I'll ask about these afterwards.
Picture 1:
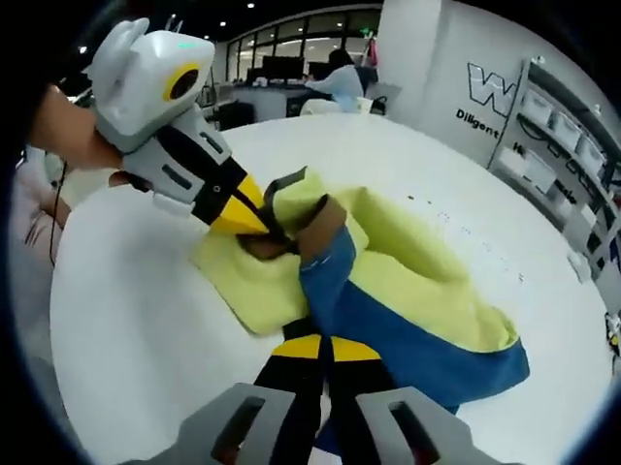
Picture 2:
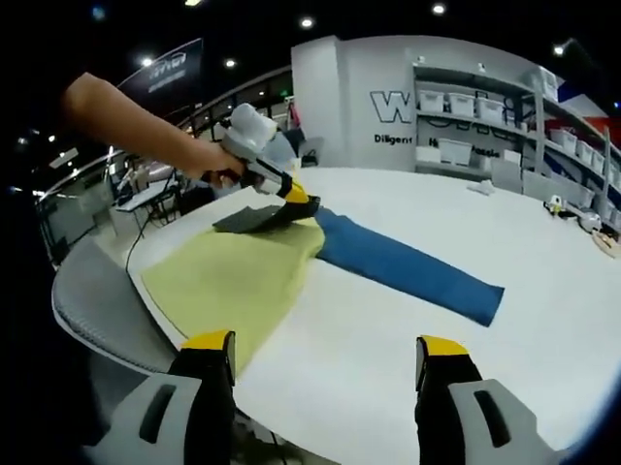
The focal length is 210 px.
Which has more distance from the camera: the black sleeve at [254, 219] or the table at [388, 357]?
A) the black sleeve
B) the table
A) the black sleeve
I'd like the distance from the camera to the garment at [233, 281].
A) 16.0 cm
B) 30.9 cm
B) 30.9 cm
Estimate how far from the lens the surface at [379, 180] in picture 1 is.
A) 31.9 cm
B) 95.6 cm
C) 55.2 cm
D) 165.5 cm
A) 31.9 cm
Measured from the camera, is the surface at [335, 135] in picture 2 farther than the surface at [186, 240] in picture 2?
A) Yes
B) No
A) Yes
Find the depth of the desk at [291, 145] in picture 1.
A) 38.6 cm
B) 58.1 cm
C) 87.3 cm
A) 38.6 cm
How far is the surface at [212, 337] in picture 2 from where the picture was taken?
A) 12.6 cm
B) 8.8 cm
B) 8.8 cm
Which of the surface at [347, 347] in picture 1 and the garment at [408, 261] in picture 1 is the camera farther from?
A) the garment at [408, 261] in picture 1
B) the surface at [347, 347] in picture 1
A) the garment at [408, 261] in picture 1
